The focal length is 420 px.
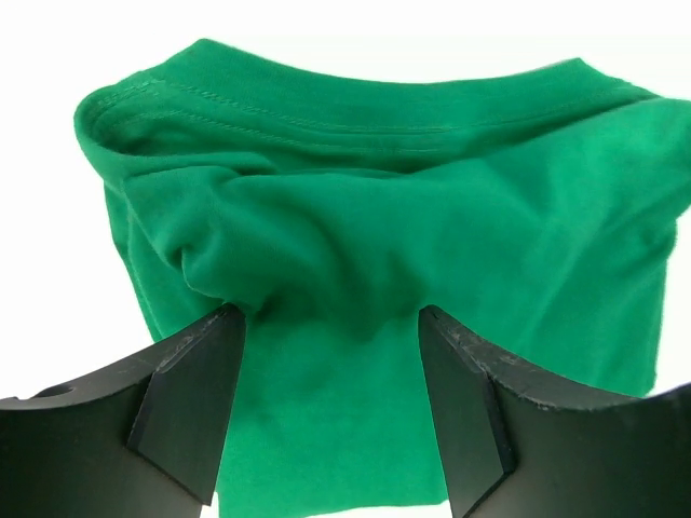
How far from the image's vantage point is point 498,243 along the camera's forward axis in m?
0.153

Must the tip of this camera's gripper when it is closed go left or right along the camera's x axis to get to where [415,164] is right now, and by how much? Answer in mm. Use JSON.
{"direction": "right", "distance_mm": 30}

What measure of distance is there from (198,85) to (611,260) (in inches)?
6.74

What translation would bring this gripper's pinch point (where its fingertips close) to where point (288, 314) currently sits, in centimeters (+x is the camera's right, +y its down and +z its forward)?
(-1.6, 0.2, 0.5)

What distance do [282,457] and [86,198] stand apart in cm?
12.7

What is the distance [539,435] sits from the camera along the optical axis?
5.8cm

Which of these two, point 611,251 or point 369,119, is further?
point 611,251

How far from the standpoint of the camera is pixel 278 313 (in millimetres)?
153

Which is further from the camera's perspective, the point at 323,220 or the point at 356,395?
the point at 356,395

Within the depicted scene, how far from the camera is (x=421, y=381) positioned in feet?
0.578

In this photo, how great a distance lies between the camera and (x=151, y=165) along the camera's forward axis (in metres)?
0.132

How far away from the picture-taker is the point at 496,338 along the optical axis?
0.564 feet

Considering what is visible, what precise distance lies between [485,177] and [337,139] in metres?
0.054

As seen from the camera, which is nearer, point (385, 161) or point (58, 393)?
point (58, 393)

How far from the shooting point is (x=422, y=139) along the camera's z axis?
0.148 m

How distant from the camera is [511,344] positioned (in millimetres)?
175

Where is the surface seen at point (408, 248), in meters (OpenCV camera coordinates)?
(0.021, -0.006, 0.146)

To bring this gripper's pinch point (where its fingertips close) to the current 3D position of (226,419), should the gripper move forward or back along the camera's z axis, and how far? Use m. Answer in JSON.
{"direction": "back", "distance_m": 0.022}

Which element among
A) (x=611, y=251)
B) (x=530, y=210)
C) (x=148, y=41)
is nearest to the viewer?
(x=148, y=41)

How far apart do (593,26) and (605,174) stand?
0.055 metres

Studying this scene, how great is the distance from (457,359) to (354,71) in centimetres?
10.4

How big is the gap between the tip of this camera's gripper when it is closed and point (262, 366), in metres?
0.037

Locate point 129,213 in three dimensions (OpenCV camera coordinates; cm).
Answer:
(-7.4, -1.7, 14.1)

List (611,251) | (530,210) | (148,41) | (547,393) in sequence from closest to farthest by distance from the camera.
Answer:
(547,393), (148,41), (530,210), (611,251)

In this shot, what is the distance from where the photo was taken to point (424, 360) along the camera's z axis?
0.461 ft

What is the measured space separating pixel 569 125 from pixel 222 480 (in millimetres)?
197

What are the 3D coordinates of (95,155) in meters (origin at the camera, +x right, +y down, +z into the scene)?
(-0.079, -0.034, 0.130)
